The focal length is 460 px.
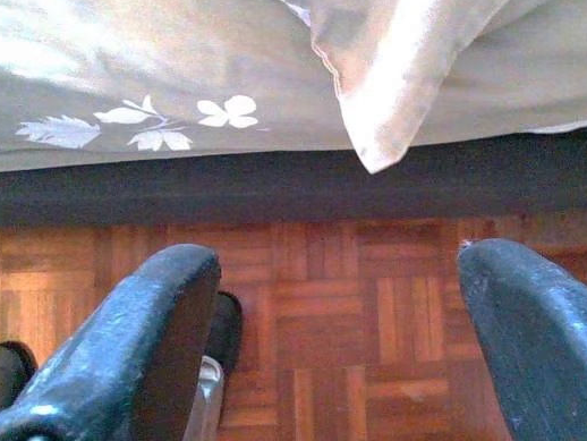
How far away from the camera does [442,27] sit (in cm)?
18.5

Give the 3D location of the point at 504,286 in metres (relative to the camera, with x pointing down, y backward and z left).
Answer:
(0.012, -0.079, -0.038)

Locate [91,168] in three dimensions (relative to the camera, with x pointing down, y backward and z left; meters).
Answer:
(-0.046, -0.409, 0.179)

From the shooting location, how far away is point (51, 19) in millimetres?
235

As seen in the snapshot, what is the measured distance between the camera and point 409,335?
70.6 centimetres

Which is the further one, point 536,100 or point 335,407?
point 335,407

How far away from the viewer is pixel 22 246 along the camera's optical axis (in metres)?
0.70

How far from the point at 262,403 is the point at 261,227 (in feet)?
0.89

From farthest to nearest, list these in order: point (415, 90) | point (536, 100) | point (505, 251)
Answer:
point (536, 100), point (415, 90), point (505, 251)

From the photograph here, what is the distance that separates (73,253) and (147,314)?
703 mm

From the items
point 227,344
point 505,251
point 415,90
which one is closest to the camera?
point 505,251

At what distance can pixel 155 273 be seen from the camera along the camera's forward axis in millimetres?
77

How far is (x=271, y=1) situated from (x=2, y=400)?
2.108ft

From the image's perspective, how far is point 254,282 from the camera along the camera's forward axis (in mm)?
706

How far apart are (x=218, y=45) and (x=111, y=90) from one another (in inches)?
2.85

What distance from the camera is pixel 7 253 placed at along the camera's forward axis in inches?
27.38

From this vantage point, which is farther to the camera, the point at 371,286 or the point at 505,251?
the point at 371,286

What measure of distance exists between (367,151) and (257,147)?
178 mm

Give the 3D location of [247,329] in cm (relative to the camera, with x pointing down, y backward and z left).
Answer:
(16.9, -70.0, 7.2)

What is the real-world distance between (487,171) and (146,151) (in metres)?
0.30

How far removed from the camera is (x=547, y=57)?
26.5 cm

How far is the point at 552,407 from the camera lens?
0.07 meters

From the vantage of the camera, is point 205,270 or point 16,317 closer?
point 205,270
